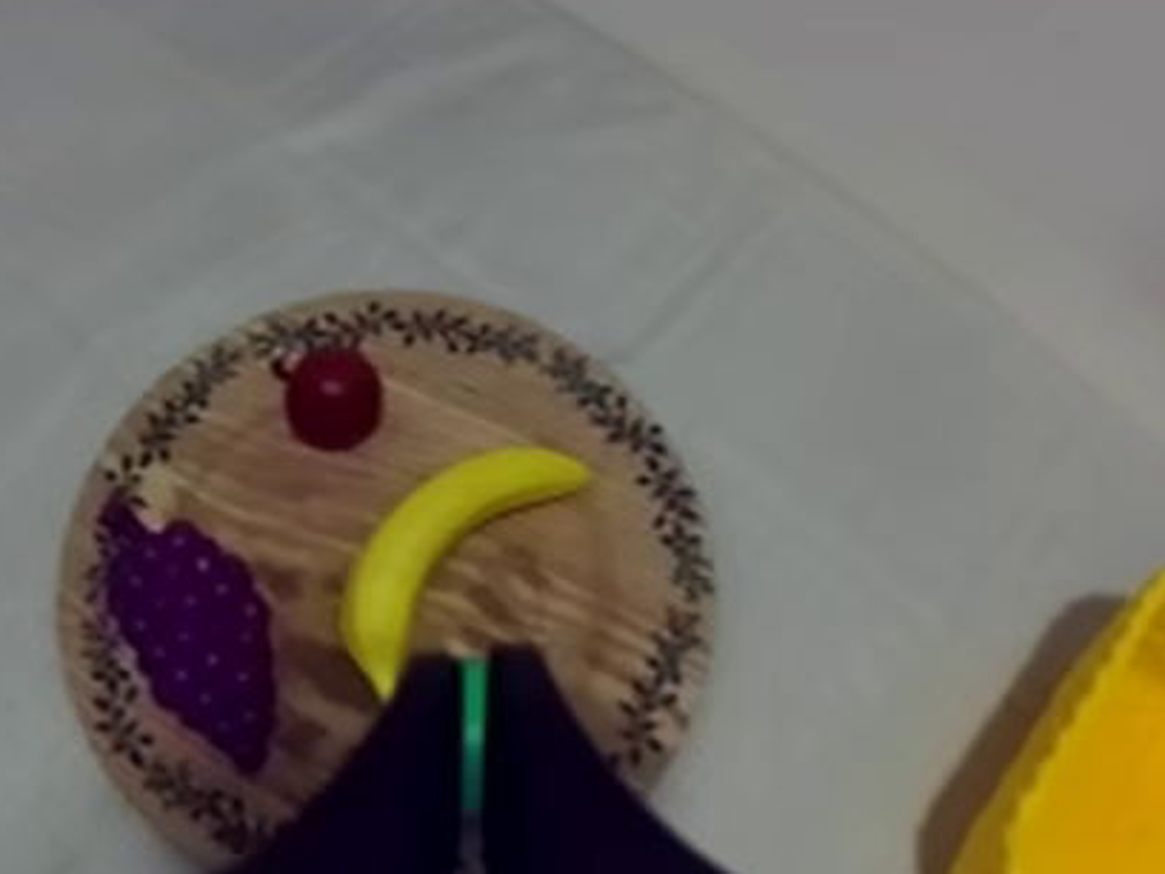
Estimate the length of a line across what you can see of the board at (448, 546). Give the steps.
True span: about 30.8 cm
Edge pixels: (59, 617), (697, 502)
Span in pixels = sqrt((697 - 59)^2 + (617 - 502)^2) = 648 px
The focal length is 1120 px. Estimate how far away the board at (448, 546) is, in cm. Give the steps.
Depth = focal length * true span / span in pixels = 1120 * 30.8 / 648 = 53.2 cm
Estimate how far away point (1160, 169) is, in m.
0.486
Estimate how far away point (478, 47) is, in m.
0.658
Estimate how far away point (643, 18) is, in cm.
64.7
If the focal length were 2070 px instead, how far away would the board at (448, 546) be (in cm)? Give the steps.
Depth = focal length * true span / span in pixels = 2070 * 30.8 / 648 = 98.4 cm
